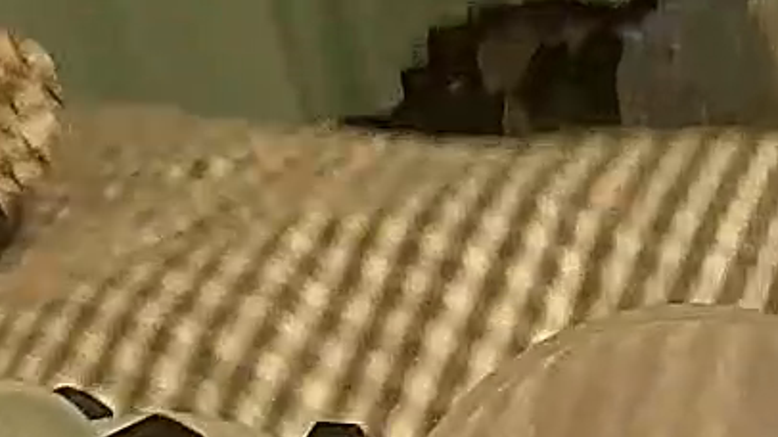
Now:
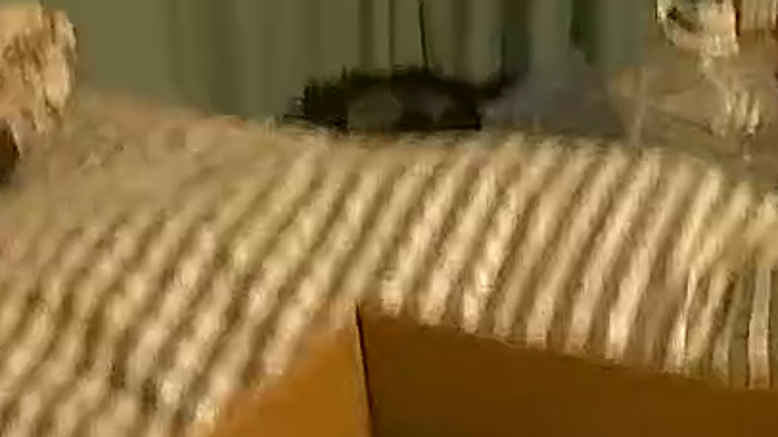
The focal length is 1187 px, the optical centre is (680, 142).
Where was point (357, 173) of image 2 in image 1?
[383, 215]
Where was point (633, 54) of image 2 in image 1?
out of view
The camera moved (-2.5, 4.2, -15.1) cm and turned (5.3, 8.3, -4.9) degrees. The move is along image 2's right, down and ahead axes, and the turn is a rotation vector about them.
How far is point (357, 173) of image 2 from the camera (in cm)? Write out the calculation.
Match in image 1: (383, 215)
Lens distortion: too large to triangulate
Depth by eye ≈ 59.1 cm
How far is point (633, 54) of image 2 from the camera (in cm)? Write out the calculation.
Match in image 1: out of view, so can't triangulate
Depth by eye ≈ 239.5 cm
